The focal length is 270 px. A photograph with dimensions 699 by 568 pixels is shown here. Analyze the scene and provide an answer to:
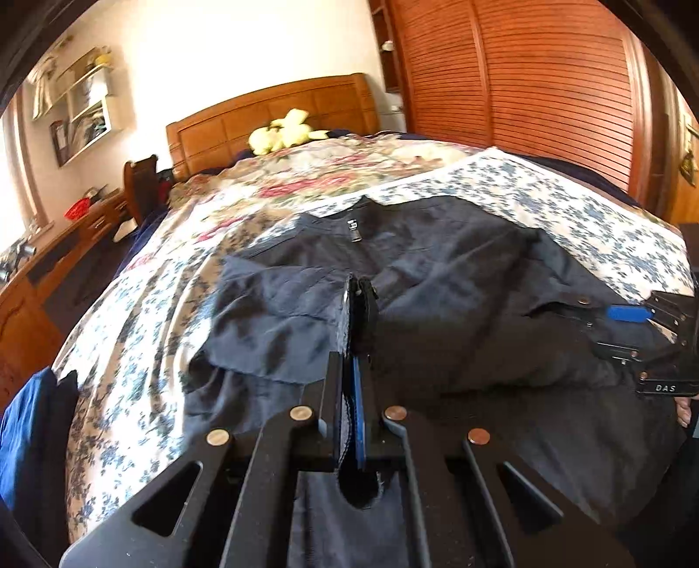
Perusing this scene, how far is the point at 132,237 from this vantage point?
1.058 meters

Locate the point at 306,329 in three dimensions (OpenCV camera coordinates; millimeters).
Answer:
(-45, 43, 293)

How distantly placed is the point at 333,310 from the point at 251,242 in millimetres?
342

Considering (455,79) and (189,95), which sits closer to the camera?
(455,79)

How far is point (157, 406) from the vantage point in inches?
9.43

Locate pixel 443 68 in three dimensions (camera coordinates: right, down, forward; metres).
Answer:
(0.486, -1.117, 0.941)

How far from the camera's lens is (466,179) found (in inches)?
24.81

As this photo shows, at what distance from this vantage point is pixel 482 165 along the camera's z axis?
655mm

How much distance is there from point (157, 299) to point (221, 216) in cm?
43.2

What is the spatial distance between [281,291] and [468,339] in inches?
9.36

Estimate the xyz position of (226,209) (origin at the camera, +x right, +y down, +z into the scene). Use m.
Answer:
(-0.432, -0.290, 0.858)

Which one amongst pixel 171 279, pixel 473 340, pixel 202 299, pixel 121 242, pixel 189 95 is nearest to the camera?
pixel 473 340

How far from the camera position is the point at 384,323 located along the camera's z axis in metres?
0.249

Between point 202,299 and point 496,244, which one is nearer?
point 496,244

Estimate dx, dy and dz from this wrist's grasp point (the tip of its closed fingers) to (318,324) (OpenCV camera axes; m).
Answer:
(-0.032, 0.003, 0.164)

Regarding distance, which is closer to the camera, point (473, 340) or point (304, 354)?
point (473, 340)

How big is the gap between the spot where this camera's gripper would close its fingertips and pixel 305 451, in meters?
0.067

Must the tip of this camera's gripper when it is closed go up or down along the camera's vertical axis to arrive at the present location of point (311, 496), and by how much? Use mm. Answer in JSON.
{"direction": "down", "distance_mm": 107}

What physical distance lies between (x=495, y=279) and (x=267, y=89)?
1.855 metres

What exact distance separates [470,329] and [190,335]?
355 mm

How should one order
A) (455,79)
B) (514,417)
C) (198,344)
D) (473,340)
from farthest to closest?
(455,79) → (198,344) → (473,340) → (514,417)

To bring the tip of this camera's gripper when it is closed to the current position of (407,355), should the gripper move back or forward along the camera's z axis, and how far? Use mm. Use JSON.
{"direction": "forward", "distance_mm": 89}

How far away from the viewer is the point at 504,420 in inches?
6.32

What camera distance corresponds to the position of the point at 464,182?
612mm

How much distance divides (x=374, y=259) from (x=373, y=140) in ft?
4.270

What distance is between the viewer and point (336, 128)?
5.199ft

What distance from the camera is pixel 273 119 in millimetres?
1450
